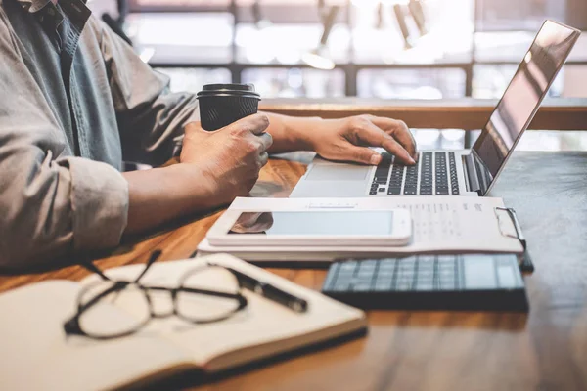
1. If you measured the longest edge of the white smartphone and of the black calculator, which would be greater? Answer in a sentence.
The white smartphone is the bigger object.
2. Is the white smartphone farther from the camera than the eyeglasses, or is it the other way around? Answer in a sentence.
The white smartphone is more distant.
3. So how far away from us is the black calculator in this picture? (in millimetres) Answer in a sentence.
I'd estimate 784 millimetres.
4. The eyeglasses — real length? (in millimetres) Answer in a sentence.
I'd put the eyeglasses at 132 millimetres.
